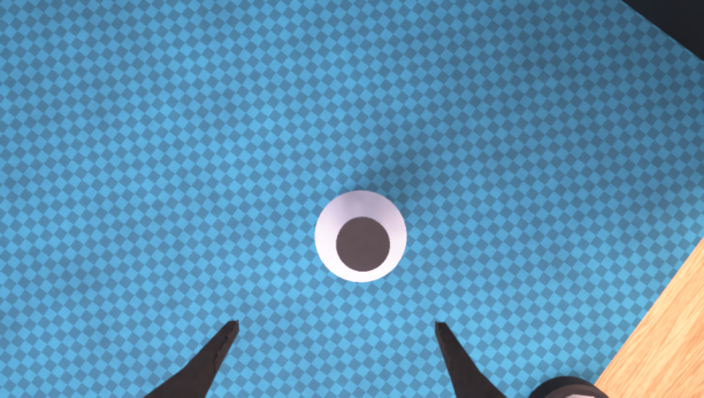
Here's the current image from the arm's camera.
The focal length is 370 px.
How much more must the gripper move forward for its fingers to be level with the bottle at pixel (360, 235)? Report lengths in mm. 55 millimetres
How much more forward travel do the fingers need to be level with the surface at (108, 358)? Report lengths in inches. 7 inches
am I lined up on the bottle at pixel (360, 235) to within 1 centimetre no
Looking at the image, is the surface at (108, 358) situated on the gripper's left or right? left
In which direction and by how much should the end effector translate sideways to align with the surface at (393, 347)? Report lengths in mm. 44 millimetres right
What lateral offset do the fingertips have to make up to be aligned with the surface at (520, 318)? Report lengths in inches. 7 inches right
